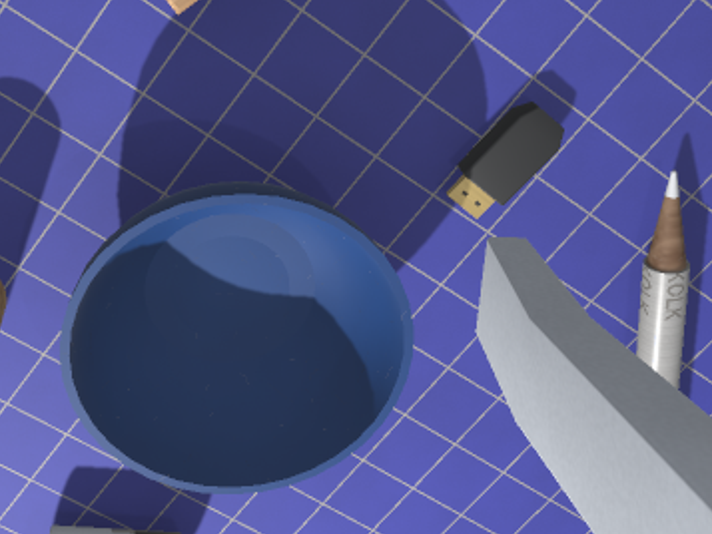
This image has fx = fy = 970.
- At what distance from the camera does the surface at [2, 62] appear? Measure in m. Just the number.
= 0.285
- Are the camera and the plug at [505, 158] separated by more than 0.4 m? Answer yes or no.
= no
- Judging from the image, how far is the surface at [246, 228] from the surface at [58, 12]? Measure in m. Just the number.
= 0.094
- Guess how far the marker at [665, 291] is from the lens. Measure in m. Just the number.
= 0.354
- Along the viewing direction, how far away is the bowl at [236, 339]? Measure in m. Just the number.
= 0.345
